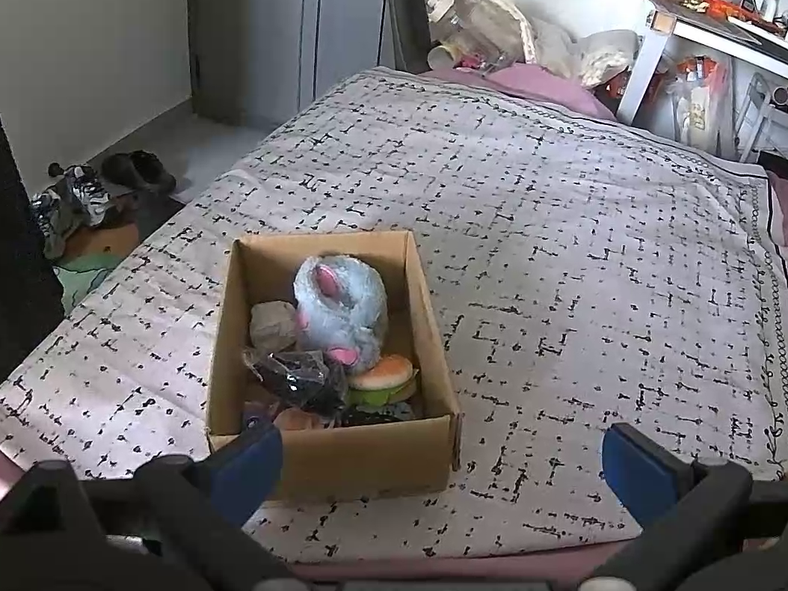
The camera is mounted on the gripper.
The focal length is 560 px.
| grip width for the fluffy blue-grey plush toy near (339, 292) | 0.069 metres |
| camera-nearest of the cardboard box near (394, 458) and the fluffy blue-grey plush toy near (339, 292) | the cardboard box |
